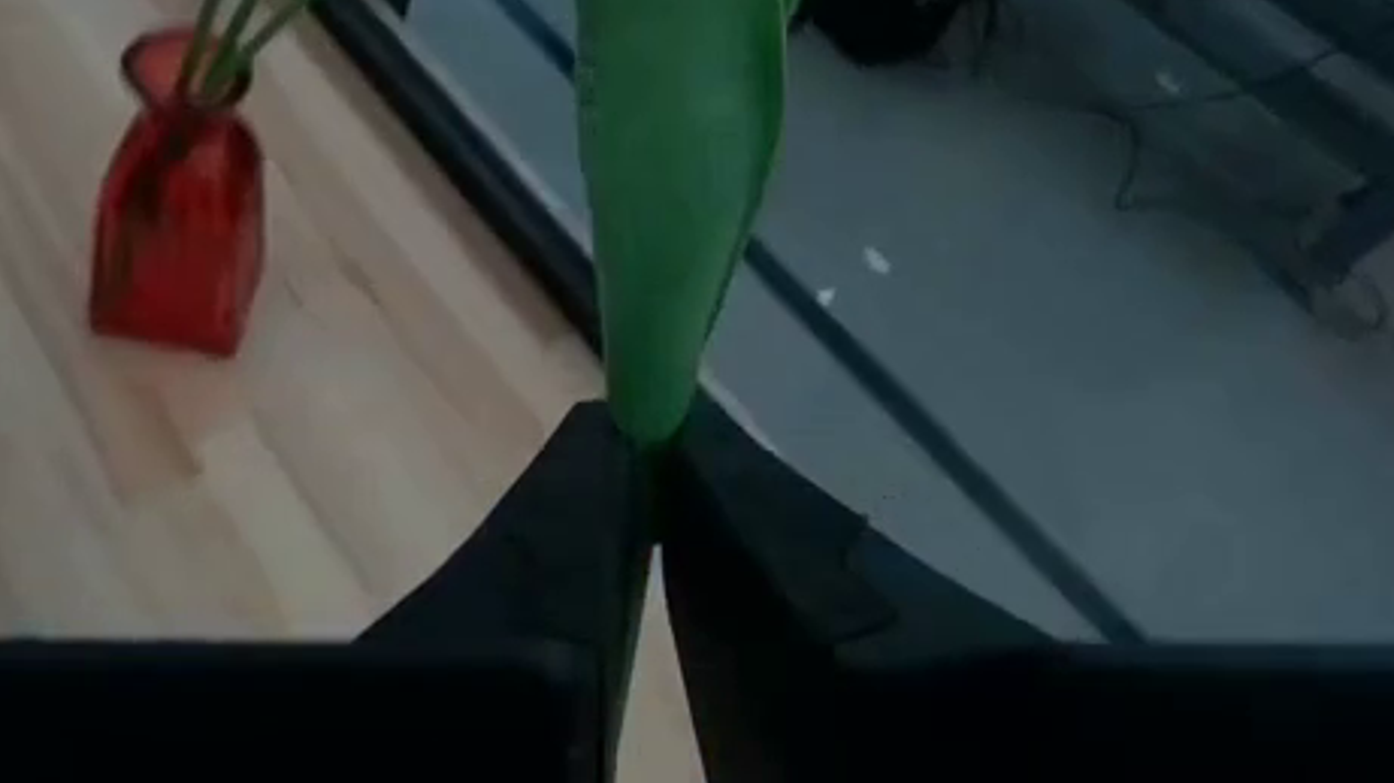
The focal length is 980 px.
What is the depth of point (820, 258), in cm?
178.5
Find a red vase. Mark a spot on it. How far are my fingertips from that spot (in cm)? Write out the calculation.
Where the fingertips would meet: at (649, 441), depth ≈ 10.9 cm
Red vase: at (176, 213), depth ≈ 31.2 cm
Ahead = object depth - fingertip depth = 31.2 - 10.9 = 20.3 cm
Right of the fingertips ≈ -13.1 cm
Down from the fingertips ≈ -3.8 cm
Distance = √(ahead² + right² + down²) = √(20.3² + (-13.1)² + (-3.8)²) = 24.5 cm
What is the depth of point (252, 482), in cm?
32.6
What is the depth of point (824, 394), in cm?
158.8
